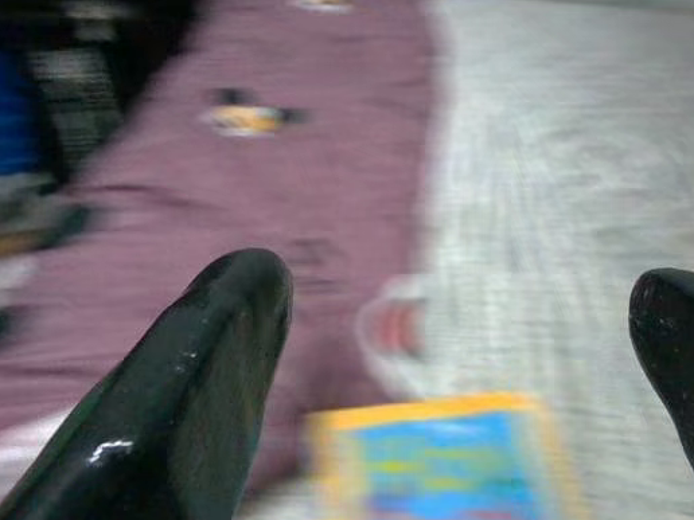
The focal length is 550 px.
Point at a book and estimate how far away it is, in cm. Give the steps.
Position in the image: (453, 484)
Edge pixels: (318, 484), (577, 484)
Size in pixels = 577 - 318 = 259 px
Real size ≈ 17.8 cm
Distance = focal length · real size / size in pixels = 550 · 17.8 / 259 = 37.8 cm
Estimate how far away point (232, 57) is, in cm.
86.5
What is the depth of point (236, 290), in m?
0.080
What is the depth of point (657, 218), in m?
0.654
